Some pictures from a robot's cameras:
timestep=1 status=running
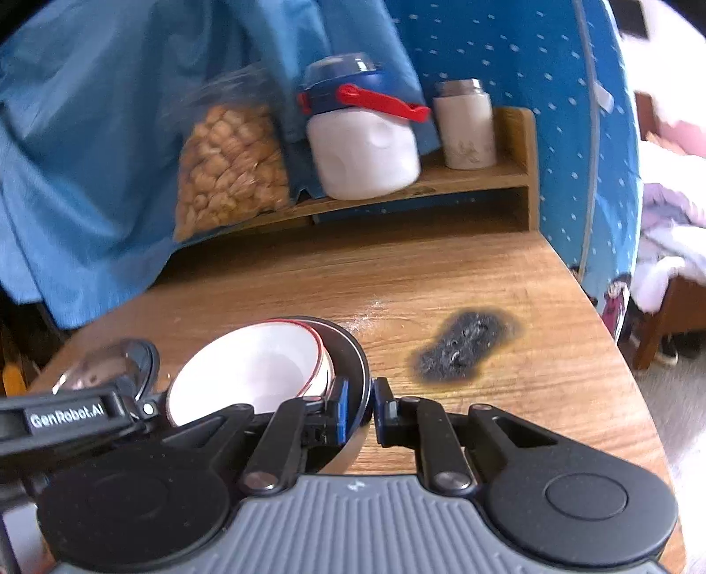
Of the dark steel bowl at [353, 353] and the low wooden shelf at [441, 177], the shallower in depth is the dark steel bowl.
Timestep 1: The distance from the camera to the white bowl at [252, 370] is 6 in.
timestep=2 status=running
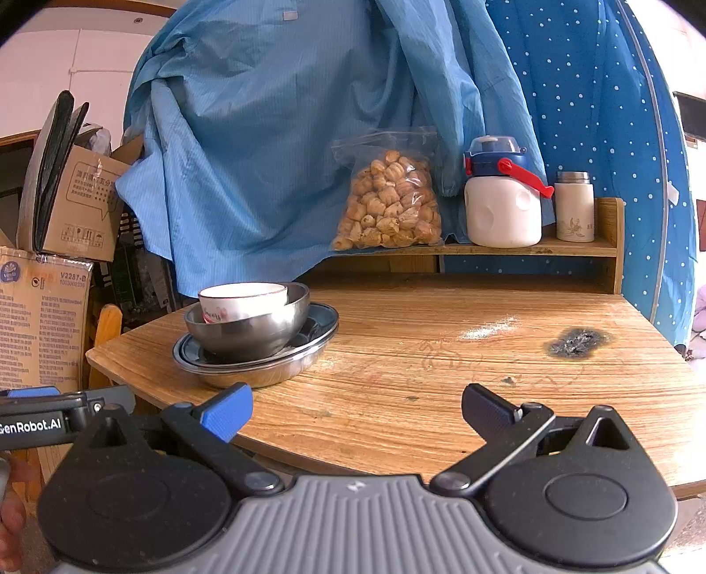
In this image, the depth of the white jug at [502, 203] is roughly 15 in.
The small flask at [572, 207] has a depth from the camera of 15 in.
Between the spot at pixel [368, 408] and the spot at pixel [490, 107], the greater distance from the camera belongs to the spot at pixel [490, 107].
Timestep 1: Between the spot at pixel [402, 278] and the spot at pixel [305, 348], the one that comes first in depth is the spot at pixel [305, 348].
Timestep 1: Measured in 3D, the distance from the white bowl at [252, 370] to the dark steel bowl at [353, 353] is 2 in.
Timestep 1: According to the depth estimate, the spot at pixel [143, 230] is 18 in from the camera.
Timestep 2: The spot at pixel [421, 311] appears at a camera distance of 16 in.
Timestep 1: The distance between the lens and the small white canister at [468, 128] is 12 in.
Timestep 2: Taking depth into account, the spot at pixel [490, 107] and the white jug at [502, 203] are 7 in apart.
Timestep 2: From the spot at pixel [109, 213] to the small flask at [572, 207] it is 31 in.
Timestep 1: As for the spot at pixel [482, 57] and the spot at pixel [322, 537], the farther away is the spot at pixel [482, 57].
